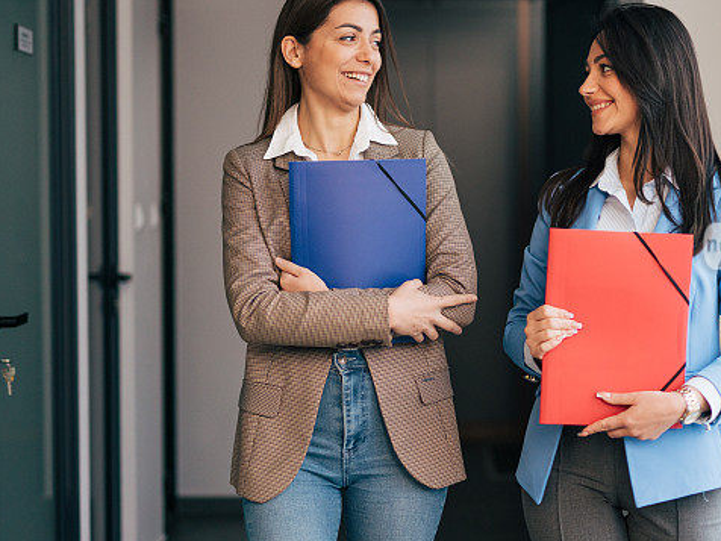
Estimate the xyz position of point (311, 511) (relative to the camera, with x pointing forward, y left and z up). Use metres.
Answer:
(1.62, 0.08, -0.39)

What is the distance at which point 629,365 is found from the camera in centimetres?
151

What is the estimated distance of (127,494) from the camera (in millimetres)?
3631

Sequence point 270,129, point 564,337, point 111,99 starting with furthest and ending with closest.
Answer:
point 111,99 > point 270,129 > point 564,337

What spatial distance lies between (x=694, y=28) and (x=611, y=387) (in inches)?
63.5

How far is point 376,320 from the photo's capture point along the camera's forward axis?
1549 millimetres

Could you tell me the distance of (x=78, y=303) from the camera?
297 cm

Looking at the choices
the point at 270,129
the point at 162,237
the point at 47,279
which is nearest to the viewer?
the point at 270,129

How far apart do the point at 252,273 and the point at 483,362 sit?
3.89 m

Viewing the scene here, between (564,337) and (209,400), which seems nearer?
(564,337)

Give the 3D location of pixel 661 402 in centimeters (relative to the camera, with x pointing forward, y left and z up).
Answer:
(148, -45, -20)

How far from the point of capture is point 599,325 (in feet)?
4.93

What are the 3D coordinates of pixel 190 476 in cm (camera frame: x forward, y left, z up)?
(455, 76, -92)

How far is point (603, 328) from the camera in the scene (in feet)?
4.93

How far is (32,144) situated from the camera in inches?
106

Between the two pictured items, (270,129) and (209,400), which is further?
(209,400)

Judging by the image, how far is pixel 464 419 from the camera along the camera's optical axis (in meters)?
5.48

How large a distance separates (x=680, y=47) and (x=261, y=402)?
89 cm

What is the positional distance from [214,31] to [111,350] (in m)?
1.62

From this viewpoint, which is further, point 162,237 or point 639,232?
point 162,237

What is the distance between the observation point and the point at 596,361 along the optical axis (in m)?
1.51

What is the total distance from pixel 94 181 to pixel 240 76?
4.03 ft

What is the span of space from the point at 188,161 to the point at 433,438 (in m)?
3.06
